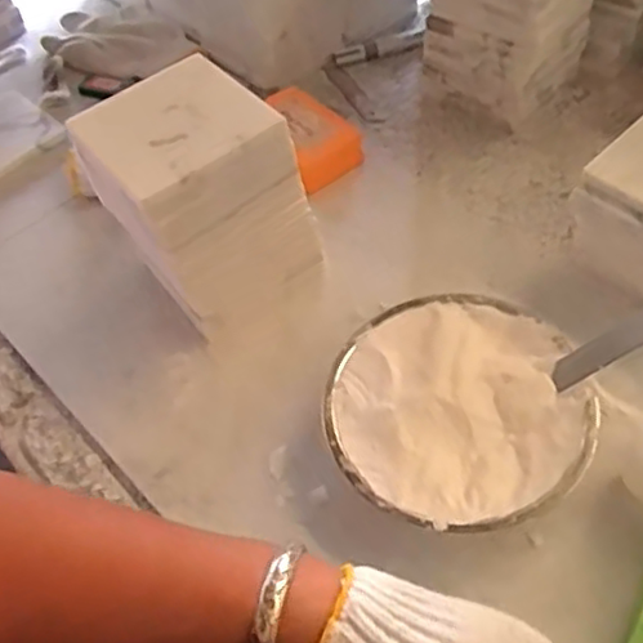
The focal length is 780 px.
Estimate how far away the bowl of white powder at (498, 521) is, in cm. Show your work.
Endpoints: (321, 412), (601, 412)
True size ≈ 16.4 cm
Apparent size = 601 - 321 = 280 px
Distance = focal length * true size / apparent size = 780 * 16.4 / 280 = 45.7 cm
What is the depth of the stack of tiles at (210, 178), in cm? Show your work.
Endpoints: (148, 78), (268, 308)
True size ≈ 17.5 cm
Apparent size = sqrt((268 - 148)^2 + (308 - 78)^2) = 259 px
Distance = focal length * true size / apparent size = 780 * 17.5 / 259 = 52.7 cm
